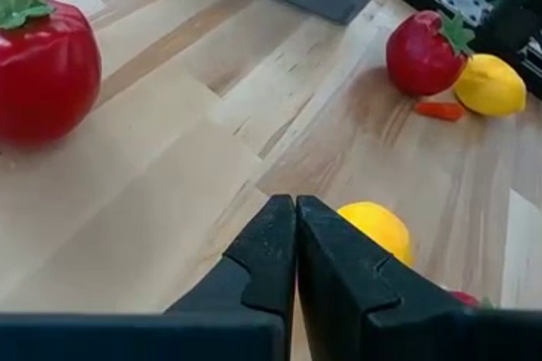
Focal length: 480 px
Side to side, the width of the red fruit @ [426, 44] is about 62 mm.
